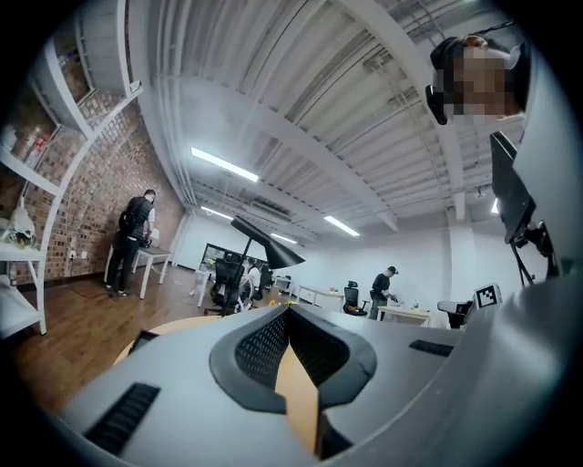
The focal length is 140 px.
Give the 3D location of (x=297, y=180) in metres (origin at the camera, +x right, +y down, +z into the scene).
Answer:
(0.112, -1.102, 2.865)

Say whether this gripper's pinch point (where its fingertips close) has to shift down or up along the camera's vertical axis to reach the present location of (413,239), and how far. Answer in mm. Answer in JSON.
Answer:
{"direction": "down", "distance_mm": 145}

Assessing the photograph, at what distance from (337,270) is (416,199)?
3.034 m

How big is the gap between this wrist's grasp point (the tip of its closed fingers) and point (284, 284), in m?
6.074

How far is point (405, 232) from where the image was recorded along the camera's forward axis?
9.654 ft

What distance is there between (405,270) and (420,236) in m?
0.884

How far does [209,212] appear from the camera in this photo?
4764 mm

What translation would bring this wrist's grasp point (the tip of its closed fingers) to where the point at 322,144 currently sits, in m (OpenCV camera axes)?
(0.430, -1.329, 1.701)

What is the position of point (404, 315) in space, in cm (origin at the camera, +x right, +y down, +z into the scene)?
(194.2, 145.9, 178.6)

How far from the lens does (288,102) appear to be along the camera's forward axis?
4.535ft

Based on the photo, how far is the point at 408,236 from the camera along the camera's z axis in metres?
2.847

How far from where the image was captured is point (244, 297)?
7.067 feet

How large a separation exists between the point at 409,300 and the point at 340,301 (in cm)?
186.9

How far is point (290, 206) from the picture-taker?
355.7 centimetres

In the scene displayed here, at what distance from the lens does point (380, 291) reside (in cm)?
254.9

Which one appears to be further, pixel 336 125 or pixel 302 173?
pixel 302 173

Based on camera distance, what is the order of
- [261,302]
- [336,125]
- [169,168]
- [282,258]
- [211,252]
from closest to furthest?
1. [282,258]
2. [336,125]
3. [169,168]
4. [261,302]
5. [211,252]

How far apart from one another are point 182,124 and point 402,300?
5725 mm

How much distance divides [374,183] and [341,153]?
0.963 m

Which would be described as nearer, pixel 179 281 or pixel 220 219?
pixel 179 281

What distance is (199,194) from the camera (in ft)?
12.560

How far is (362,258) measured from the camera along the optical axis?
12.310ft

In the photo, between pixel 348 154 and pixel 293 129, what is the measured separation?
94.9cm

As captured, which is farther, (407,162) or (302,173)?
(302,173)

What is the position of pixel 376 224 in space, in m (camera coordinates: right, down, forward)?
(2.512, -0.192, 3.734)

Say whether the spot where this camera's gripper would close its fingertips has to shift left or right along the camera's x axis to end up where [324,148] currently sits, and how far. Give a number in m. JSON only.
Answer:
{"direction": "right", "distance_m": 0.476}

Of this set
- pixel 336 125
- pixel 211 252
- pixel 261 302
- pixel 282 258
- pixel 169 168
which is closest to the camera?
pixel 282 258
